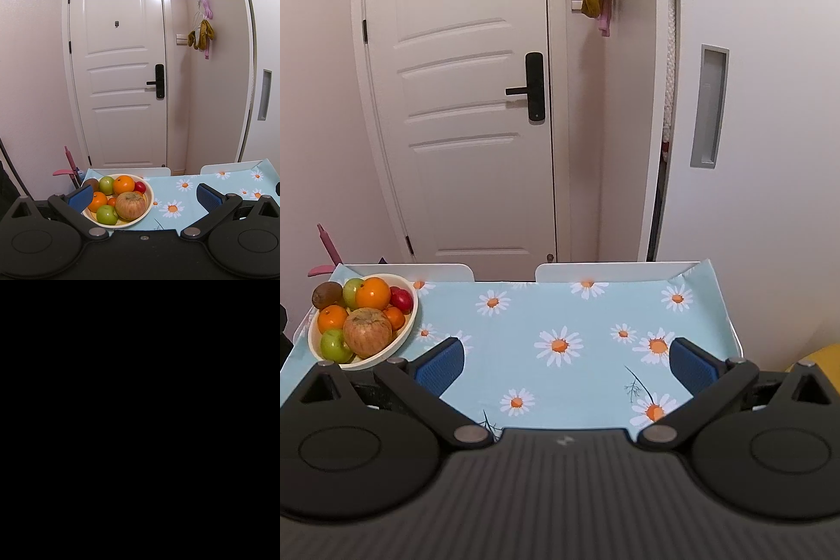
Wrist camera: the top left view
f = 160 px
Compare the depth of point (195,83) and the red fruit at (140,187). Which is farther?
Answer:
point (195,83)
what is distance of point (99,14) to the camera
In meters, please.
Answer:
0.954 meters
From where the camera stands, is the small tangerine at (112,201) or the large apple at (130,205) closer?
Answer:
the large apple
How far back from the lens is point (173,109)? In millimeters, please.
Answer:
1292 millimeters
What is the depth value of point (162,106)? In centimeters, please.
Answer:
128.5 centimeters
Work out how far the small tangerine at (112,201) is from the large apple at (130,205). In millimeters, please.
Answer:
74 millimeters
